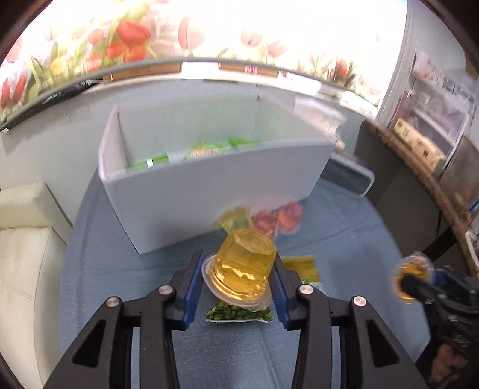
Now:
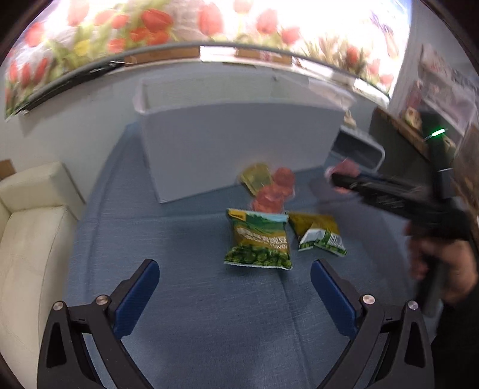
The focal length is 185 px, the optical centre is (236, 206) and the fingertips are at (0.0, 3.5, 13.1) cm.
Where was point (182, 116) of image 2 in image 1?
[151, 177]
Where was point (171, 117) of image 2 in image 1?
[139, 180]
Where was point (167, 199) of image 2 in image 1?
[145, 250]
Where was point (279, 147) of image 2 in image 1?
[260, 190]
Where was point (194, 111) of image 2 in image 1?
[164, 170]
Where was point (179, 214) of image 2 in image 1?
[158, 266]
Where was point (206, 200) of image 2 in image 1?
[185, 250]
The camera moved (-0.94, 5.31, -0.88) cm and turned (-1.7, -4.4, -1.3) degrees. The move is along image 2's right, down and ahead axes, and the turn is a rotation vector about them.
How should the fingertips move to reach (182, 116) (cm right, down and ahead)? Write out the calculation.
Match in image 1: (151, 177)
Lens distortion: too large to triangulate
Depth ≈ 14.6 cm
Right of the camera ≈ -4.8 cm
Down from the camera ≈ -8.1 cm
From the fingertips = (right, down, depth) - fingertips = (-4.8, -8.1, 14.6) - (0.0, 3.5, 13.1) = (-4.8, -11.6, 1.5) cm
Would the fingertips close on that exact spot? no
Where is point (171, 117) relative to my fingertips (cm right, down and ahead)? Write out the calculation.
Match in image 1: (139, 180)
Lens distortion: too large to triangulate
Depth ≈ 14.2 cm
Right of the camera ≈ -5.7 cm
Down from the camera ≈ -7.8 cm
From the fingertips = (right, down, depth) - fingertips = (-5.7, -7.8, 14.2) - (0.0, 3.5, 13.1) = (-5.7, -11.3, 1.1) cm
Would the fingertips close on that exact spot? no
